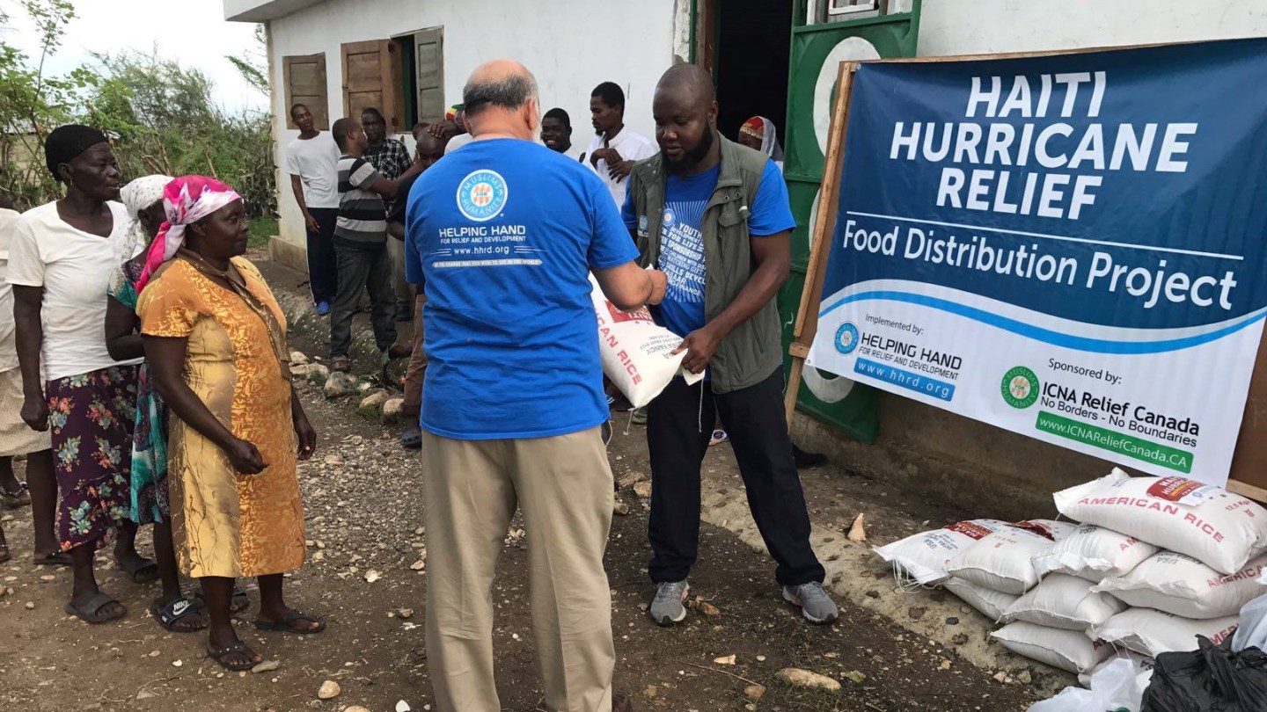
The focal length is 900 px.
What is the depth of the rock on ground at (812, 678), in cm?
289.1
